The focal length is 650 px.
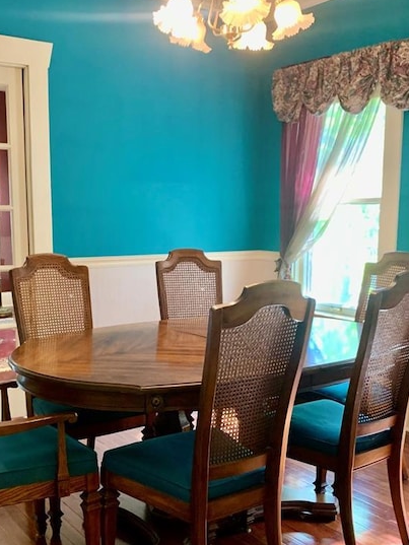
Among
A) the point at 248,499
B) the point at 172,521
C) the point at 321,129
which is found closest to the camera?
the point at 248,499

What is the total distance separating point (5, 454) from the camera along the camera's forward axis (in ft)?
6.86

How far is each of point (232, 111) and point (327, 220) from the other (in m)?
1.13

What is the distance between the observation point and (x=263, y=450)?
6.70ft

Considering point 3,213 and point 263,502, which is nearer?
point 263,502

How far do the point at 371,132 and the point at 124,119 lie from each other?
1.60m

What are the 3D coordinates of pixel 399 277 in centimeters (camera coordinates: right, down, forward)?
(66, 2, 223)

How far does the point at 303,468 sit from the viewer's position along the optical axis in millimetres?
3318

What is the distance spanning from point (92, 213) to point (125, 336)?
5.38ft

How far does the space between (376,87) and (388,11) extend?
45 centimetres

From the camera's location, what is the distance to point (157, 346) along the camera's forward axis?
2595 millimetres

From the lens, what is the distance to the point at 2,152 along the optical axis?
3.93m

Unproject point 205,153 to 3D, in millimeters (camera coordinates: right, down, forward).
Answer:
(3, -861, 4810)

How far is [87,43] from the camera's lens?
4.18 metres

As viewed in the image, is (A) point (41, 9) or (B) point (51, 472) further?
(A) point (41, 9)

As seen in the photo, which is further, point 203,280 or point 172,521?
point 203,280

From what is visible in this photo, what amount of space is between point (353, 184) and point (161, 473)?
291 cm

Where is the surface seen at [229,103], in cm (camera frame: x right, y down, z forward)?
(18, -124, 490)

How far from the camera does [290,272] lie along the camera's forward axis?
4851 millimetres

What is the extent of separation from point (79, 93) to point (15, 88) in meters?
0.41

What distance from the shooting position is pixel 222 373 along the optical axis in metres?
1.85

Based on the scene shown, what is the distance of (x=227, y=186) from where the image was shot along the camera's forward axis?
4.94 meters

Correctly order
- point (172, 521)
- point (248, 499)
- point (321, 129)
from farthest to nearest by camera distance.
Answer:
point (321, 129), point (172, 521), point (248, 499)
